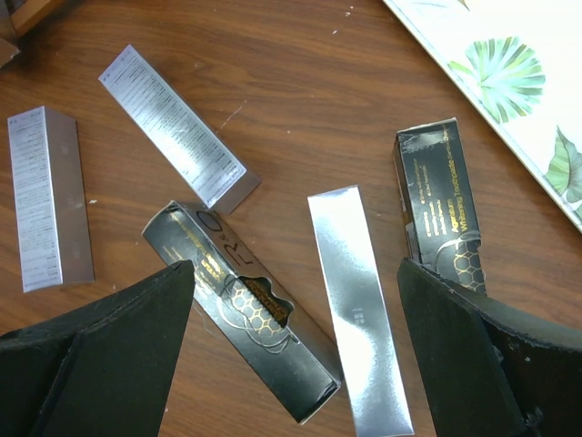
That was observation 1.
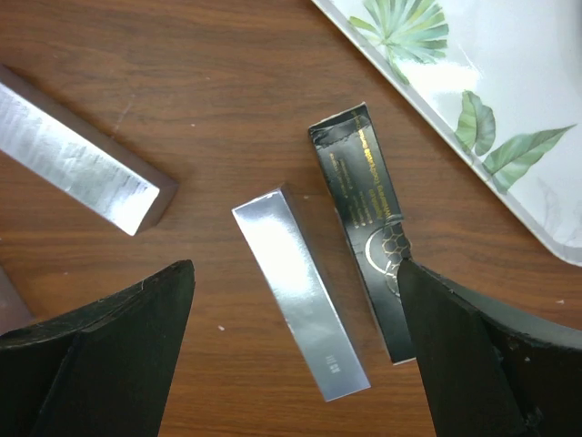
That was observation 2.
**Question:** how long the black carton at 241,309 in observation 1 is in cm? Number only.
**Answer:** 18.3

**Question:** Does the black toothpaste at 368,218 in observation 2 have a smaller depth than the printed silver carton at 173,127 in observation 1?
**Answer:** yes

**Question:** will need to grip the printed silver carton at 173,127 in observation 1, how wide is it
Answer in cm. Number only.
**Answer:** 4.4

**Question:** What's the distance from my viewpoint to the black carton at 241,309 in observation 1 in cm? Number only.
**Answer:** 25.7

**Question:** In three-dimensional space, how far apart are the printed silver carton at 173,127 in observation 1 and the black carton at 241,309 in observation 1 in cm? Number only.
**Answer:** 16.0

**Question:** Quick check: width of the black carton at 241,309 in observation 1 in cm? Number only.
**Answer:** 5.7

